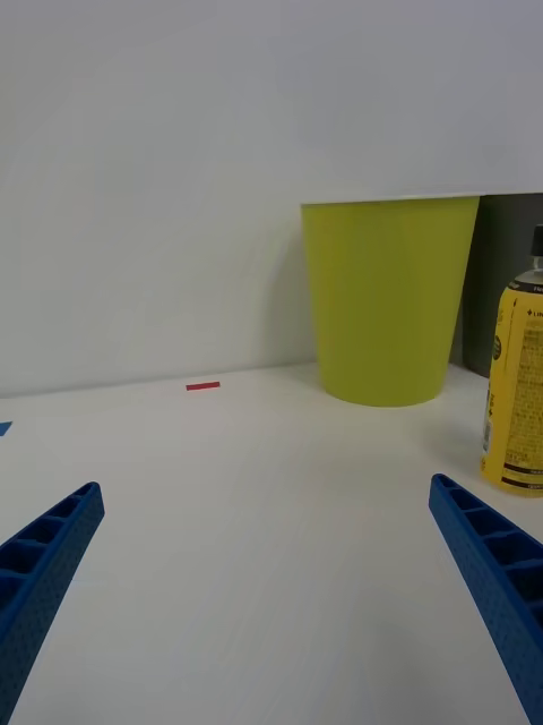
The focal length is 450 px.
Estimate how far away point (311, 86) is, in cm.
55.0
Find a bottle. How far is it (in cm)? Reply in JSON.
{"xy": [514, 421], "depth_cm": 33.6}
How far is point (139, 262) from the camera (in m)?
0.58
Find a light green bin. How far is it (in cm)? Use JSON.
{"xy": [385, 300], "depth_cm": 46.9}
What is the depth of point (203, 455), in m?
0.43
